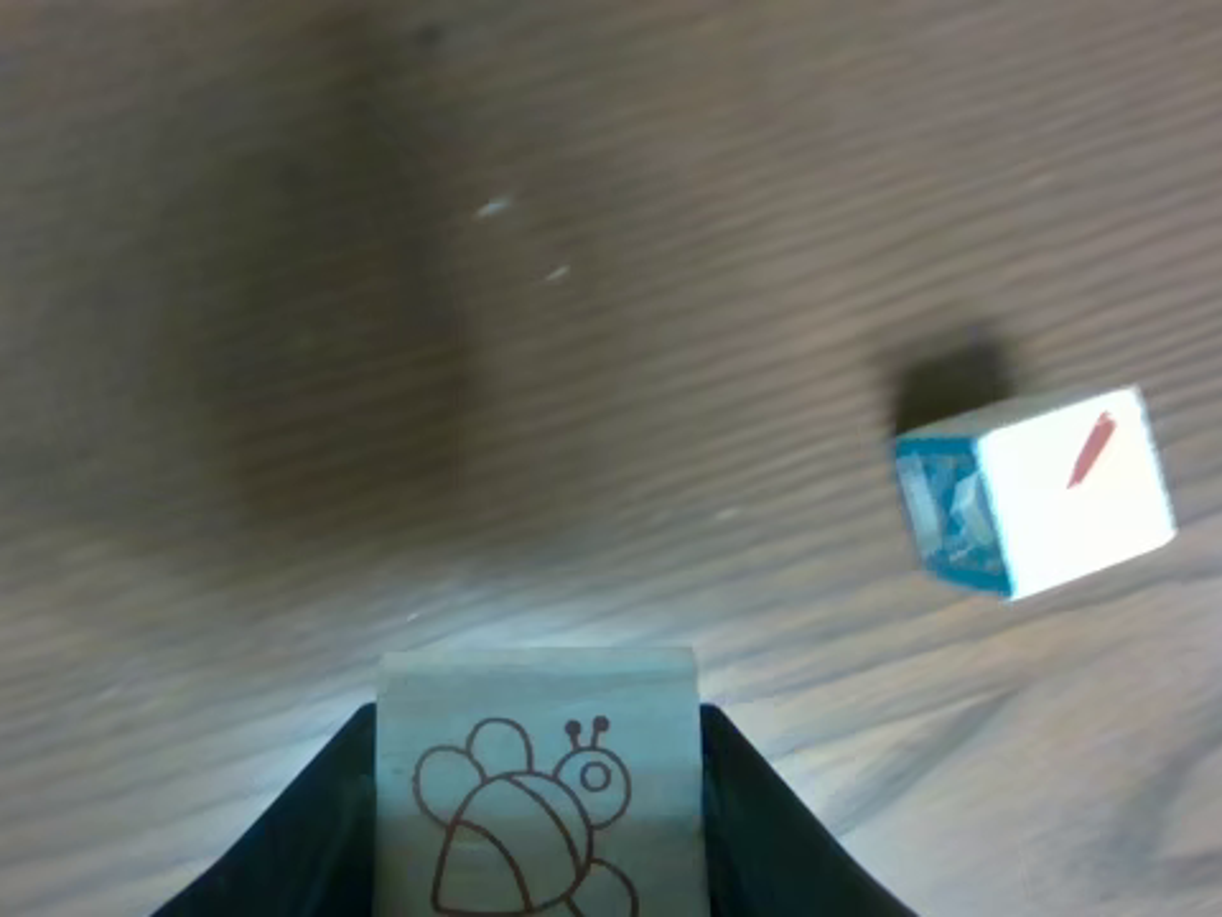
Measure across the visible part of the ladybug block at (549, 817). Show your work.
Physical size ≈ 1.7 cm
Endpoints: (434, 820), (620, 816)
Size in the image = √((620 − 434)² + (820 − 816)²) = 186 px
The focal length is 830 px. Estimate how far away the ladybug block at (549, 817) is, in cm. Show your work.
Depth = focal length × physical size ÷ size in the image = 830 × 1.7 ÷ 186 = 7.6 cm
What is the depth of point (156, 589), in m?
0.154
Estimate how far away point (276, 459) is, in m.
0.156
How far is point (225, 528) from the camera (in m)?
0.155
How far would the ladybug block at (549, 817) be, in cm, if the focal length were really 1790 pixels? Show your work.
Depth = focal length × physical size ÷ size in the image = 1790 × 1.7 ÷ 186 = 16.4 cm
